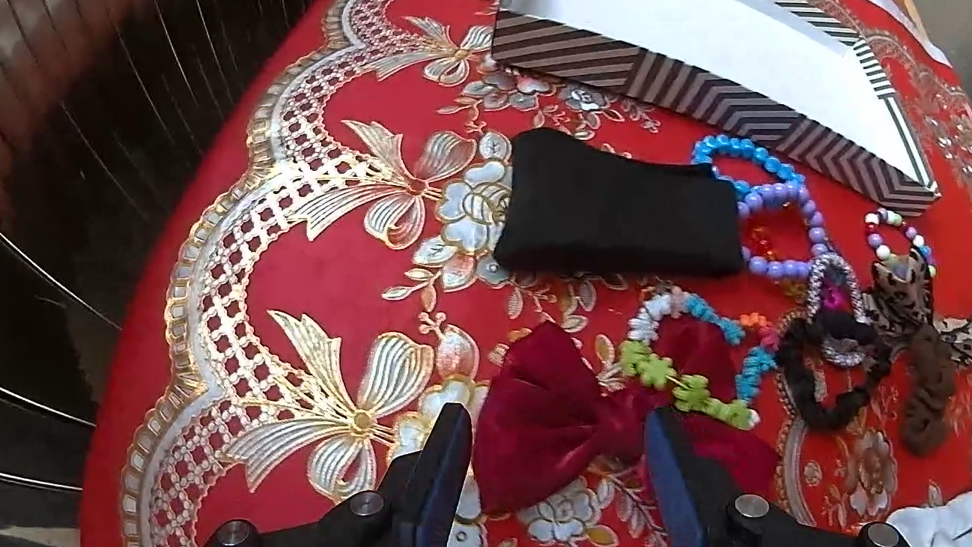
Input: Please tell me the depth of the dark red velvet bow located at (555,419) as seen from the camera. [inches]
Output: 5.9
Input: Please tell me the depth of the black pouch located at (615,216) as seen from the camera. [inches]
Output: 6.9
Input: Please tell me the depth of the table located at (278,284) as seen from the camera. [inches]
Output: 6.4
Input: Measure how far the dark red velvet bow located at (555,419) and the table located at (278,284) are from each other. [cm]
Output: 12.2
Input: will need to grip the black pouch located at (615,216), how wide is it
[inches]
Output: 1.9
